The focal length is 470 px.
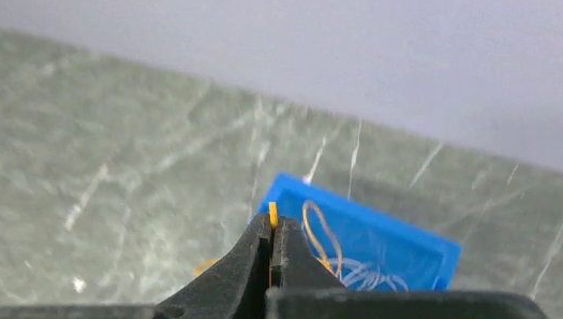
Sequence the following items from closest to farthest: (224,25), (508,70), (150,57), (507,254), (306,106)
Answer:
1. (508,70)
2. (507,254)
3. (224,25)
4. (306,106)
5. (150,57)

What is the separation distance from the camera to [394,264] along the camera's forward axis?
1.265 feet

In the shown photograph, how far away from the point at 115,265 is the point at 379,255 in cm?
26.4

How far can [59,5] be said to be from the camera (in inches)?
22.20

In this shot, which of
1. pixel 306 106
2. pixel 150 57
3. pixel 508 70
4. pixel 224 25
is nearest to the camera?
pixel 508 70

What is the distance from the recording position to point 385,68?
451 mm

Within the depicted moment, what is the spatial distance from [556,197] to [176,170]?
1.318ft

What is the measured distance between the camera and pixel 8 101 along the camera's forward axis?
58.4 cm

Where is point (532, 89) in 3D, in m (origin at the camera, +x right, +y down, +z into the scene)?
(0.223, -0.062, 0.406)

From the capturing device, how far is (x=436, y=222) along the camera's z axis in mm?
463

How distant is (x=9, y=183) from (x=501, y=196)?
21.06 inches

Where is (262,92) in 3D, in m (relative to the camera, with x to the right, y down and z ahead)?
(-0.023, -0.079, 0.559)

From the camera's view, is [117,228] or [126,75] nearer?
[117,228]

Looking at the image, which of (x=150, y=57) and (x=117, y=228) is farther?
(x=150, y=57)

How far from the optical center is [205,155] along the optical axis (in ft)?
1.719

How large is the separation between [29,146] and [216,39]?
254 millimetres

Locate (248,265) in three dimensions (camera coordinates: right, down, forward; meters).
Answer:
(-0.007, 0.023, 0.100)

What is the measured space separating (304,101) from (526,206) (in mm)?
263

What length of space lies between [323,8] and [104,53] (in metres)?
0.330

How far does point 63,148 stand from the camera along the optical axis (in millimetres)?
544

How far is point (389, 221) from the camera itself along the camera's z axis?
0.351 m

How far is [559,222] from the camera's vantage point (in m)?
0.452

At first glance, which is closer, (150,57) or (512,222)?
(512,222)
